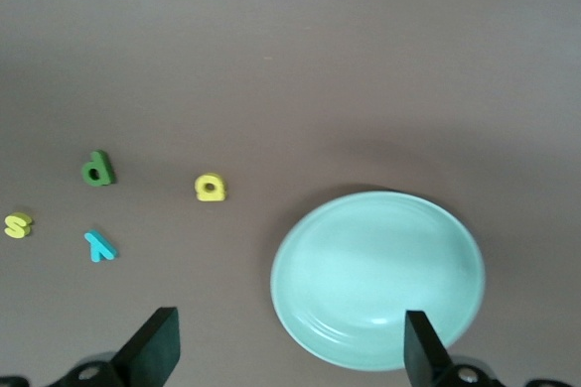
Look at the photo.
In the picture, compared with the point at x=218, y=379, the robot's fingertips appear higher.
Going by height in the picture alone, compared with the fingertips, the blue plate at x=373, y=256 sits higher.
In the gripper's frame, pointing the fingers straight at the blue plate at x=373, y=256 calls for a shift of 6.5 cm to the right and 3.9 cm down.
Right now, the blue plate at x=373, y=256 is 21.9 cm from the gripper tips.
